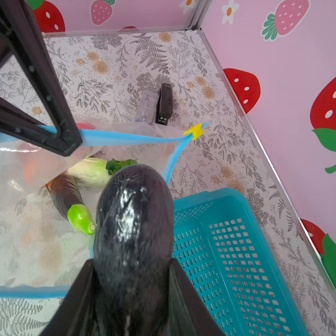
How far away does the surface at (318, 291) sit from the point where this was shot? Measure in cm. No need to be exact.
Approximately 46cm.

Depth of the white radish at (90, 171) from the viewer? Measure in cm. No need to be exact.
Approximately 30cm.

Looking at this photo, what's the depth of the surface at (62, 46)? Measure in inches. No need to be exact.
Approximately 18in.

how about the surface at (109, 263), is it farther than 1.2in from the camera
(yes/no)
Yes.

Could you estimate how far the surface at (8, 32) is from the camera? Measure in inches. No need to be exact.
Approximately 3in.

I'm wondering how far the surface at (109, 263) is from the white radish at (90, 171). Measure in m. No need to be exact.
Approximately 0.25m.

